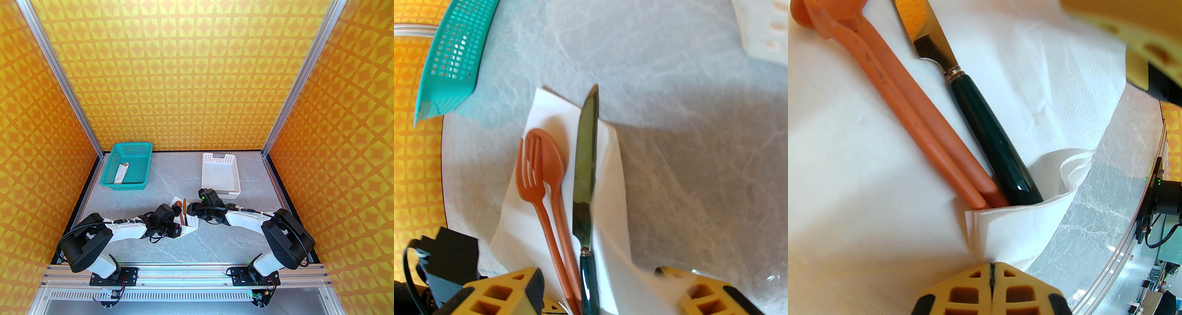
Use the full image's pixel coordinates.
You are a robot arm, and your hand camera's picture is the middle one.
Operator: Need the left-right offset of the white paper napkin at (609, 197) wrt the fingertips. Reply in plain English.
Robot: Centering the tool tip on the white paper napkin at (609, 197) calls for a sideways translation of 0.3 inches to the right.
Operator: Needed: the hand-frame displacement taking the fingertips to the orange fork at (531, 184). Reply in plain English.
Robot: Relative to the jaws and in their own frame, the orange fork at (531, 184) is 2.0 inches to the left, 0.2 inches up and 2.9 inches forward.
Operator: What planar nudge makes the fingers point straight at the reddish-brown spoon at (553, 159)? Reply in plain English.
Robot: Centering the claw on the reddish-brown spoon at (553, 159) means moving it 1.2 inches to the left and 0.9 inches up.
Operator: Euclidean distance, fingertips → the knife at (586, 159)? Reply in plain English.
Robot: The knife at (586, 159) lies roughly 2.8 inches from the fingertips.
